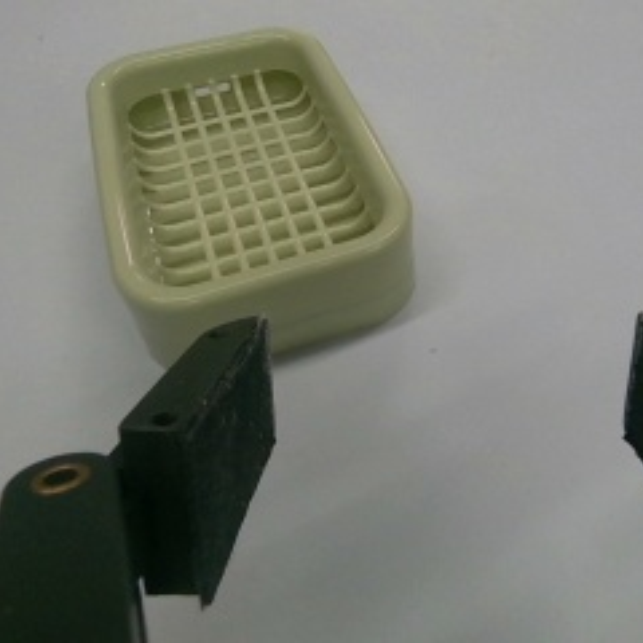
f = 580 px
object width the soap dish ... 8.2 cm.
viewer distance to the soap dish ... 19.0 cm.
